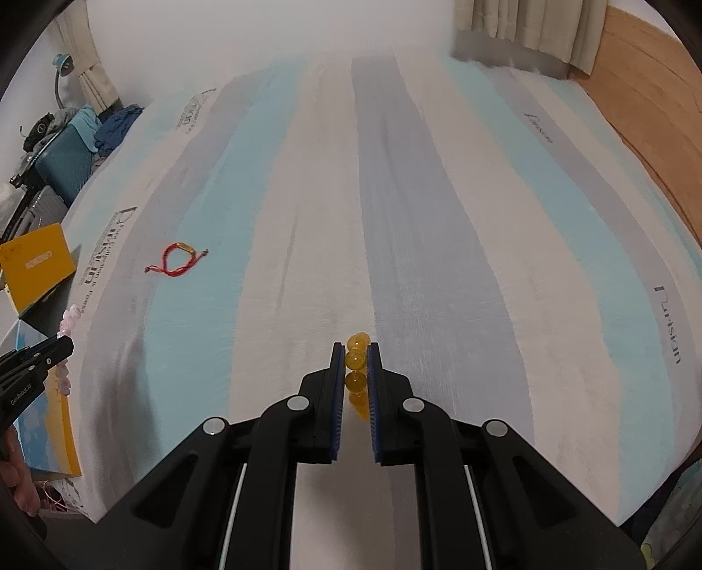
real distance the spot at pixel (401, 154) to the spot at pixel (268, 126): 316 millimeters.
depth to the spot at pixel (401, 154): 419 millimeters.
real distance the spot at pixel (413, 304) to the spot at pixel (352, 281): 69 millimeters.
camera range to the spot at pixel (413, 304): 272 millimeters.
real distance the spot at pixel (418, 202) to the spot at pixel (243, 436): 346 millimeters.
the spot at pixel (352, 281) distance from lens: 290 millimeters.
depth reading for the spot at pixel (243, 436): 63 millimeters.
lens-to-spot at pixel (268, 126) distance: 505 millimeters.
